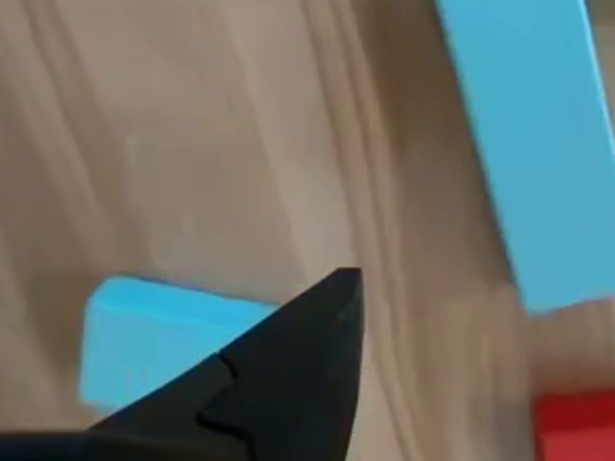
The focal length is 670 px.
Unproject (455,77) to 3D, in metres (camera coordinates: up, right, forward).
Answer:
(0.033, 0.032, 0.139)

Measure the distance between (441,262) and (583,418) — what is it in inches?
2.28

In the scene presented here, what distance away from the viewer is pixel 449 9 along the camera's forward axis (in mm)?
130

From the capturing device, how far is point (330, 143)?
16.0 cm

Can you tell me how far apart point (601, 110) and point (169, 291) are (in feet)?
0.38

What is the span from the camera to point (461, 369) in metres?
0.18

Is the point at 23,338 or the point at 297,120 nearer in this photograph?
the point at 297,120

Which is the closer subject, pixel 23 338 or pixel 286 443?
pixel 286 443

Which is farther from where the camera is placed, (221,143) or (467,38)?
(221,143)

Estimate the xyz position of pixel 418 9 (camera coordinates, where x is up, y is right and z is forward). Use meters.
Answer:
(0.050, 0.025, 0.146)

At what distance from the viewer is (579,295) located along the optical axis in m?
0.15

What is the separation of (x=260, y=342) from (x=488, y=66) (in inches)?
3.21

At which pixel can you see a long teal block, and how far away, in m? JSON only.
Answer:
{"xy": [527, 99], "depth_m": 0.134}

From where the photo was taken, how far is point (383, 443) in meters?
0.19

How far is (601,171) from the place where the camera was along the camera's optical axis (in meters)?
0.14

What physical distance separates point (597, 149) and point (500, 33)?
3.3 cm

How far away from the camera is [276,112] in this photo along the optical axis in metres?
0.16

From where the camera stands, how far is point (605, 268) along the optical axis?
0.15 m
